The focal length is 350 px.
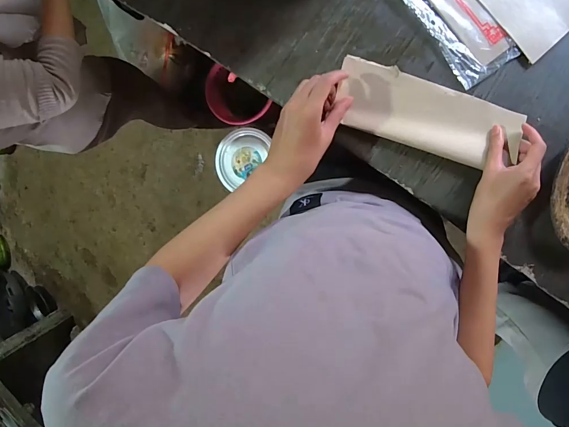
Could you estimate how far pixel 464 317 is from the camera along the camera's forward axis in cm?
40.1

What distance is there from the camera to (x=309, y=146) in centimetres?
41.3

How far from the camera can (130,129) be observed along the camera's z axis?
1563 millimetres

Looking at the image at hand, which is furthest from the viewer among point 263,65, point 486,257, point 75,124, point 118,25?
point 118,25

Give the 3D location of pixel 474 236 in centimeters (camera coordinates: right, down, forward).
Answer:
(23.4, 3.4, 39.0)

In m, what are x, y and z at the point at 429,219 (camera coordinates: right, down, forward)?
(0.212, 0.012, 0.490)

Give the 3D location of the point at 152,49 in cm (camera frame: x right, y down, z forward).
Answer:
(-50.6, -57.8, 113.0)

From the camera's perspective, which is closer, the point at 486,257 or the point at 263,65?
the point at 486,257

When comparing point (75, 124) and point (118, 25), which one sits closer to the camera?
point (75, 124)

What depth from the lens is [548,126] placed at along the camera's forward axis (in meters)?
0.38

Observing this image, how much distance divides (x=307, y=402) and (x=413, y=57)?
0.42 meters

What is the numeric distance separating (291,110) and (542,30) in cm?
38.0

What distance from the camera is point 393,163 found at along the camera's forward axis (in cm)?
45.4

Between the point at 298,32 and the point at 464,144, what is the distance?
10.99 inches

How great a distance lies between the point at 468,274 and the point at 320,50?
0.36 m

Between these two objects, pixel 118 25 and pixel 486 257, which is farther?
pixel 118 25

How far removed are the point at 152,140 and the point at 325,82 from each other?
54.12 inches

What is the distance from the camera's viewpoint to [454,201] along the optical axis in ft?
1.47

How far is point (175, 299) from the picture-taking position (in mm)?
366

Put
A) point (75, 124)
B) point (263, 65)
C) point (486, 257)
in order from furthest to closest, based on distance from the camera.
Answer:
1. point (75, 124)
2. point (263, 65)
3. point (486, 257)

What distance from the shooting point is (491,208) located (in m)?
0.37

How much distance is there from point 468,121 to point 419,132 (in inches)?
2.77

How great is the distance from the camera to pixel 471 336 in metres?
0.39
